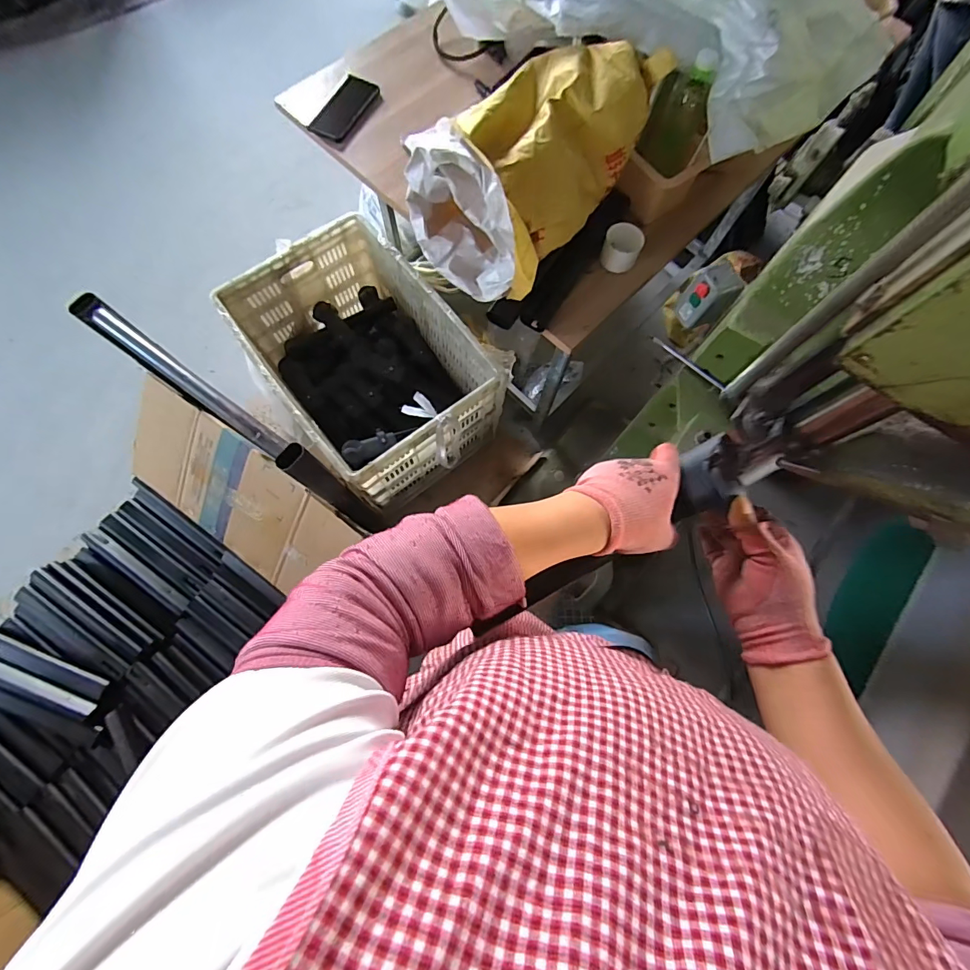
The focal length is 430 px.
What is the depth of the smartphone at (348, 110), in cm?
87.2
